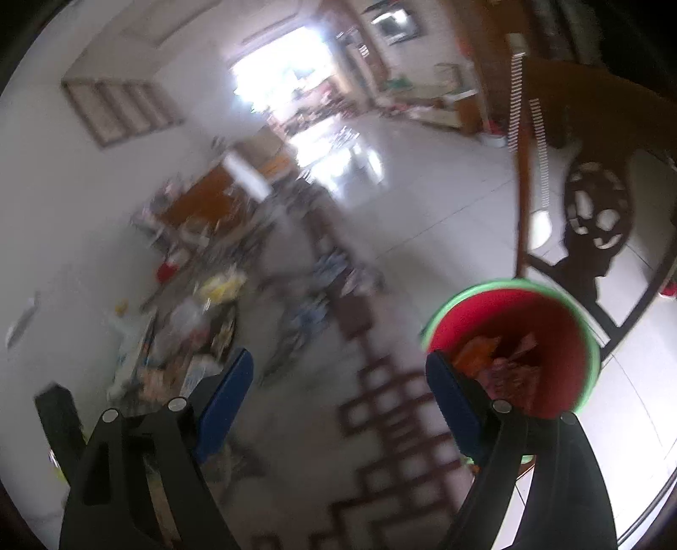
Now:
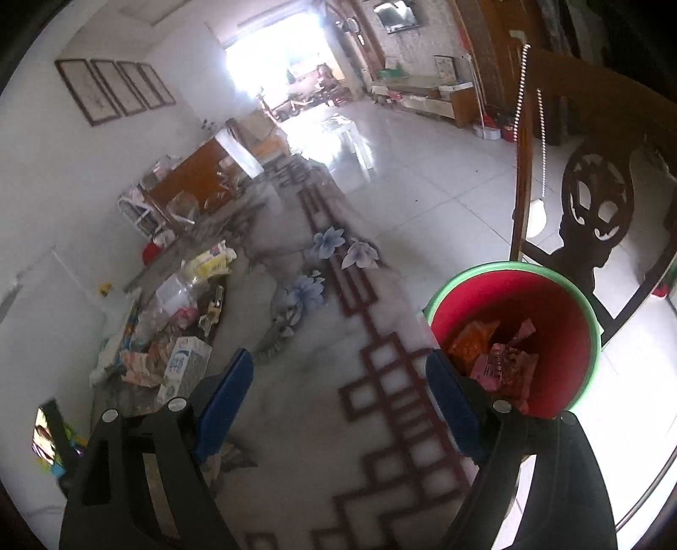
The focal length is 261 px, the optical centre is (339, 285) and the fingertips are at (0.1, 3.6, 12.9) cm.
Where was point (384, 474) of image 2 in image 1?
[376, 485]
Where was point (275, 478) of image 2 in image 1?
[279, 487]
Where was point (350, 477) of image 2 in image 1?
[345, 487]
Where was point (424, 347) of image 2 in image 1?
[418, 369]
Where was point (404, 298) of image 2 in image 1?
[401, 322]
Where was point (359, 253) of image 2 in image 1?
[360, 277]
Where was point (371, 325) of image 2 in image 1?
[368, 348]
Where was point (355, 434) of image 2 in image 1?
[351, 448]
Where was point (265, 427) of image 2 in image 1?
[272, 440]
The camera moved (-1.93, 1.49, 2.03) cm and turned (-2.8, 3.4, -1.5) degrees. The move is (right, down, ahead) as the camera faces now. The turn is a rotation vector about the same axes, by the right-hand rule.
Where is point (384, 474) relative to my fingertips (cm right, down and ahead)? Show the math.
In image 1: (376, 485)
Lens distortion: large, but it has little effect on this depth
Without the rotation = (376, 485) rotated by (2.8, -3.4, 1.5) degrees = (354, 465)
Parallax in x = 354 − 384 = -30 px
Pixels from centre = 354 − 339 = 15 px
Depth = (focal length × move right − pixels from centre × move ahead) / parallax = (261 × (-1.93) − 15 × 2.03) / (-30) = (-503.73 − 30.45) / (-30) = -534.18 / (-30) = 17.8 cm
Right of the camera ≈ 3.9 cm
Down from the camera ≈ 16.2 cm
Offset = (right, down, depth) − fingertips = (3.9, 16.2, 17.8) − (0.1, 3.6, 12.9) = (3.8, 12.6, 4.9) cm
Between the fingers? no
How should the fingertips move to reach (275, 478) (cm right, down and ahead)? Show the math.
In image 1: (279, 487)
Lens distortion: too large to triangulate
Estimated depth ≈ 20.0 cm
Right of the camera ≈ -6.3 cm
Down from the camera ≈ 19.1 cm
Offset = (right, down, depth) − fingertips = (-6.3, 19.1, 20.0) − (0.1, 3.6, 12.9) = (-6.4, 15.5, 7.1) cm
Between the fingers? no
